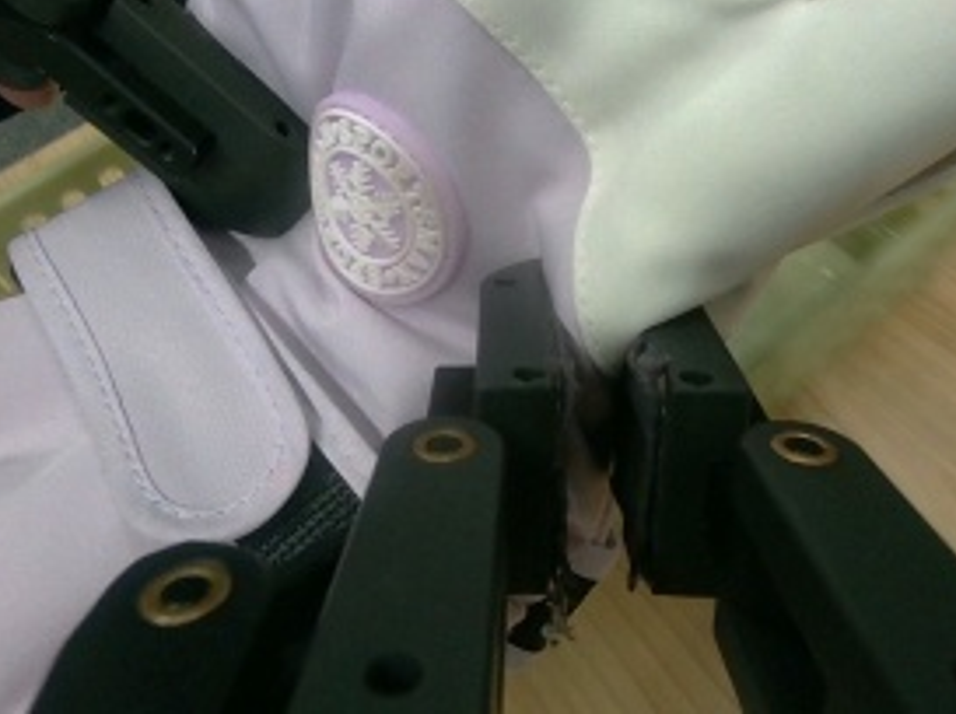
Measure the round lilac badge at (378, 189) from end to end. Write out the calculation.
True size ≈ 2.6 cm
Edges: (347, 95), (414, 298)
Apparent size = √((414 - 347)² + (298 - 95)²) = 214 px
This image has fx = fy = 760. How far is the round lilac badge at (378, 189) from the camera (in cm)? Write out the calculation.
Distance from the camera = focal length × true size / apparent size = 760 × 2.6 / 214 = 9.2 cm
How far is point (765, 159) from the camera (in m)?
0.080
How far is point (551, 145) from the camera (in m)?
0.090
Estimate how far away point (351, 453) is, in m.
0.090
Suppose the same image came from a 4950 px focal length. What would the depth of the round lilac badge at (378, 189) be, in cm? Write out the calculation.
Distance from the camera = focal length × true size / apparent size = 4950 × 2.6 / 214 = 60.1 cm
